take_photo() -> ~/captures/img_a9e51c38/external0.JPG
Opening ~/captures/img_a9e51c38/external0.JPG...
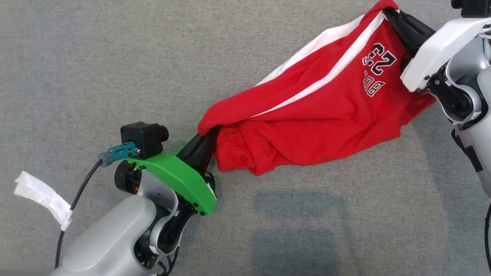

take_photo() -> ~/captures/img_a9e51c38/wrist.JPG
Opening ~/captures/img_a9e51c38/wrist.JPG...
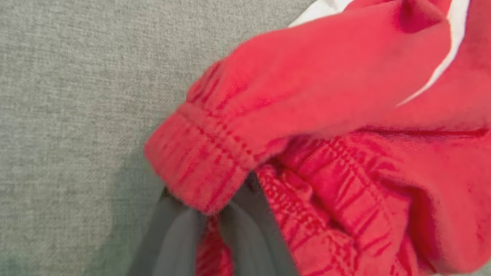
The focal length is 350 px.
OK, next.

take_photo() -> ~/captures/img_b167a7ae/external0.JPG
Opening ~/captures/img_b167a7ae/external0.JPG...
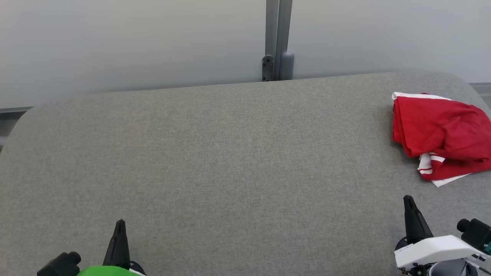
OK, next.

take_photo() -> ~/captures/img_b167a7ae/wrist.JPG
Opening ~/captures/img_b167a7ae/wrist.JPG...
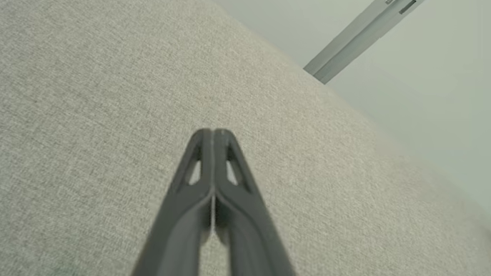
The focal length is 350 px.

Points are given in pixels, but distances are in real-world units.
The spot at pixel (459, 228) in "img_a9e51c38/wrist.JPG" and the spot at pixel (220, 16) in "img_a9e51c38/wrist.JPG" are 0.13 m apart.
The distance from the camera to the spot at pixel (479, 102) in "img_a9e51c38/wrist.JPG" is 0.18 m.
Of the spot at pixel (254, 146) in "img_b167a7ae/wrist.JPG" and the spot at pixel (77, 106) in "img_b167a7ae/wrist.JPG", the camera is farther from the spot at pixel (254, 146) in "img_b167a7ae/wrist.JPG".
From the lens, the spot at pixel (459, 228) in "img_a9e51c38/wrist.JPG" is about 0.15 m away.
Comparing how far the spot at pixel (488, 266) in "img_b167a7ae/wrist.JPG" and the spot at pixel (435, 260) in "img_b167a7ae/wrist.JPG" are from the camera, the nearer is the spot at pixel (435, 260) in "img_b167a7ae/wrist.JPG".
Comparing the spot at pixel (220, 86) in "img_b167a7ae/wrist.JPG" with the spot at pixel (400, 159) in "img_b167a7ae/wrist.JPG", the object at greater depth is the spot at pixel (400, 159) in "img_b167a7ae/wrist.JPG".
